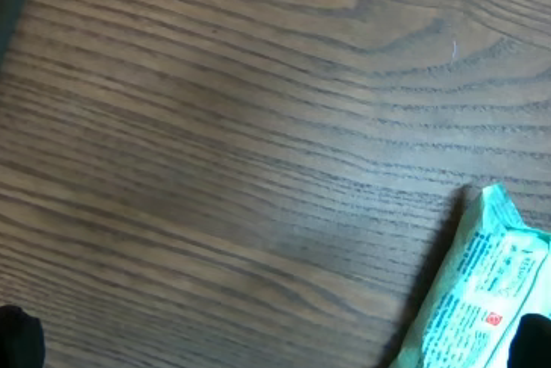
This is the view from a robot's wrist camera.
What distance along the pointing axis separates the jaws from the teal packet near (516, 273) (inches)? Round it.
3 inches more.

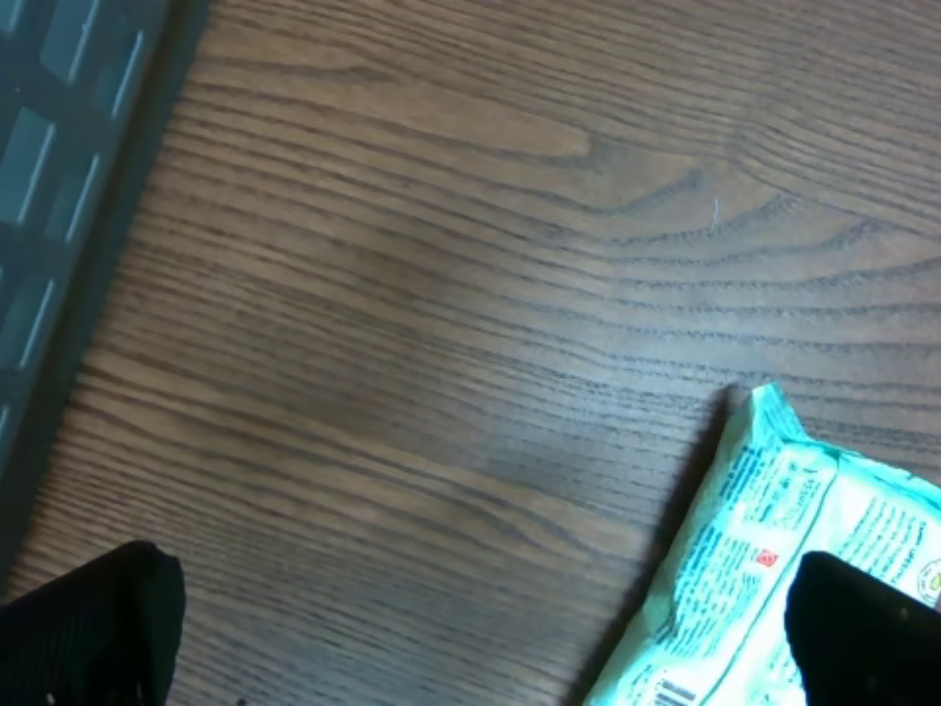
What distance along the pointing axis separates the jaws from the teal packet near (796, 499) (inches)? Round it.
3 inches more.

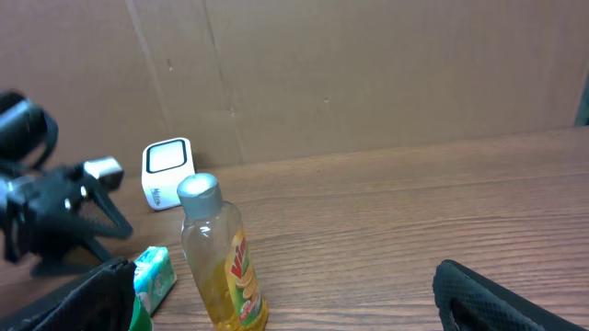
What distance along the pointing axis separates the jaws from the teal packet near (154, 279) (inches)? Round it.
7 inches more.

